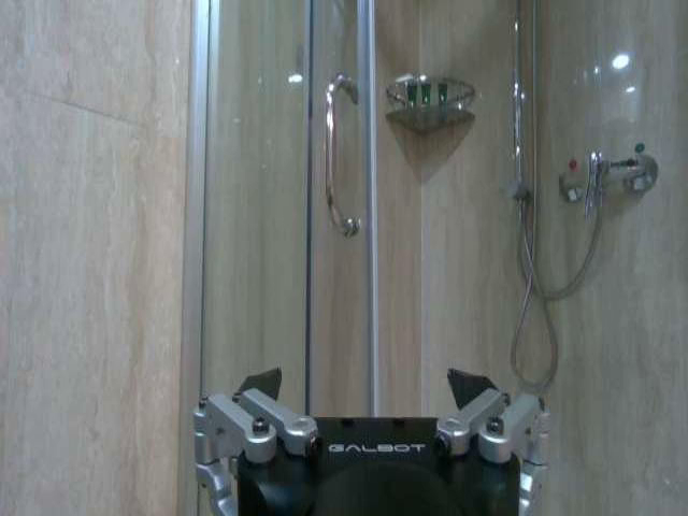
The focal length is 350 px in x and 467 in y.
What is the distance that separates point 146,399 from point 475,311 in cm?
95.4

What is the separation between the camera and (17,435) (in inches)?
22.14

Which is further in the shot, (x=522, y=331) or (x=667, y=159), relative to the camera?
(x=522, y=331)

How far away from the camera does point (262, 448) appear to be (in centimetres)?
12.9

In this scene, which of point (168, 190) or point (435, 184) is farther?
point (435, 184)

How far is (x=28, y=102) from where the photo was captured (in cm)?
58.6

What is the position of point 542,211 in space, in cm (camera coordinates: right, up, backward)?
(57.4, 11.3, -103.3)

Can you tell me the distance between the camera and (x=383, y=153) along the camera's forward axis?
1.16 m

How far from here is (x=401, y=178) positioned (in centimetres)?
127.1

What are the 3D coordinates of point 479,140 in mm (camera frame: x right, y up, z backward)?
(445, 310, -1182)

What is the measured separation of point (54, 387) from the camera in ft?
1.95

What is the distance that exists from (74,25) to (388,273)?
3.038 feet

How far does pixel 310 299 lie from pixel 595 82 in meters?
0.96

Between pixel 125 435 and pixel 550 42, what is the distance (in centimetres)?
131.2

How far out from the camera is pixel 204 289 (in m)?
0.73

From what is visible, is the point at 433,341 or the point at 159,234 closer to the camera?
the point at 159,234

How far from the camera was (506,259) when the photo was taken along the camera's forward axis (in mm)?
1099
